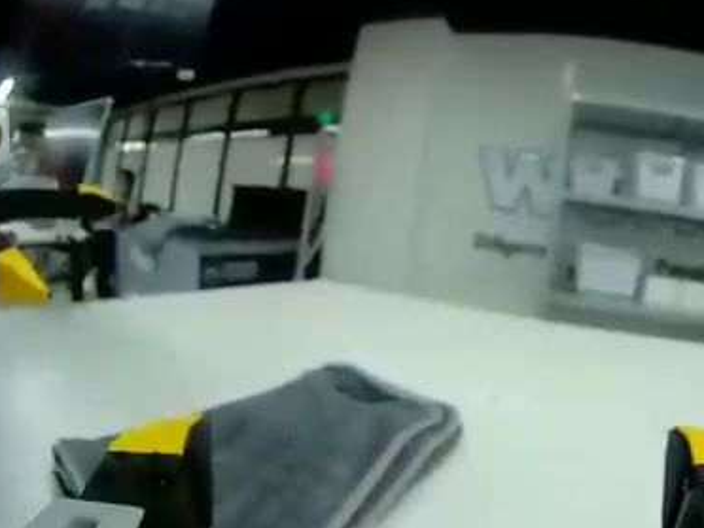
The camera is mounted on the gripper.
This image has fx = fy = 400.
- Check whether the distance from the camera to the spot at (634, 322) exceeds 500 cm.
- no
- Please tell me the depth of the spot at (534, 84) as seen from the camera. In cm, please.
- Approximately 248.4 cm.
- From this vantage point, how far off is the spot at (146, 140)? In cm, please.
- Estimated at 546.2 cm.
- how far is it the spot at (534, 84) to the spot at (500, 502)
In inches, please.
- I'd say 115.5 in.
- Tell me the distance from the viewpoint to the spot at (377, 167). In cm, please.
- Looks like 295.1 cm.
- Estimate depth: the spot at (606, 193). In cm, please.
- It's roughly 188.4 cm from the lens.
